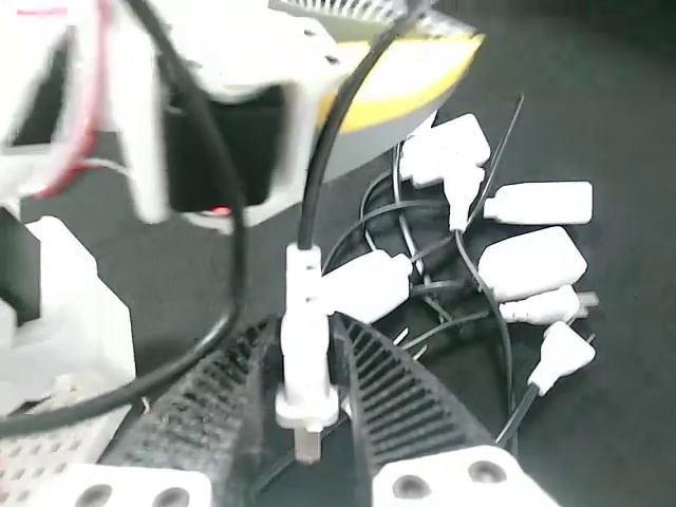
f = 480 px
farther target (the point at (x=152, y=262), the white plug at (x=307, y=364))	The point at (x=152, y=262).
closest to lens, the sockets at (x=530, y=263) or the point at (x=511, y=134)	The sockets at (x=530, y=263).
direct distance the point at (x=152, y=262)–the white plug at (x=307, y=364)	18.7cm.
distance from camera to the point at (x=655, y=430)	23.3cm.
